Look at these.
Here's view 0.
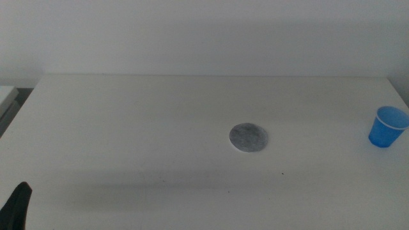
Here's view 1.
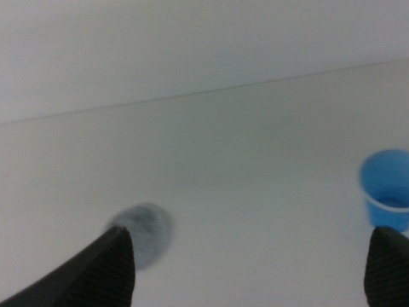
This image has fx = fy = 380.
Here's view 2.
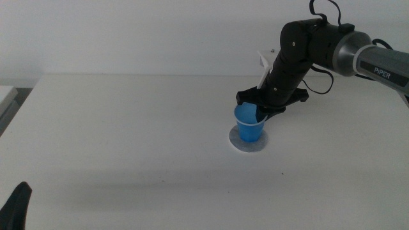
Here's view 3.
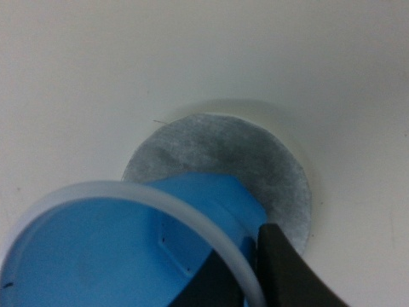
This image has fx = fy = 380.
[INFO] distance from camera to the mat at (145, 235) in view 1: 0.488 m.
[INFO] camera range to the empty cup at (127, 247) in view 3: 0.176 m.
